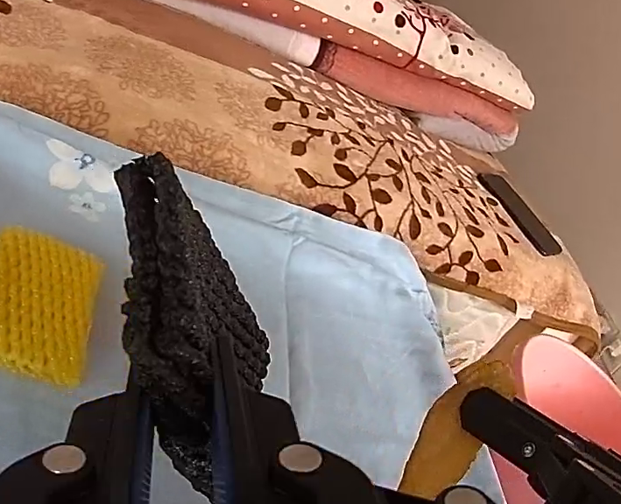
Prompt: the camera and the spot at (572, 109) more than 300 cm apart? (yes/no)
Response: No

Prompt: Range to the spot at (552, 91) in cm?
Response: 175.4 cm

Prompt: Depth to the spot at (159, 318), please. Use cm.
Response: 11.1 cm

Prompt: the depth at the spot at (11, 227) in cm?
Response: 22.8 cm

Prompt: i need the depth for the spot at (306, 285)
Use cm.
Response: 35.6 cm

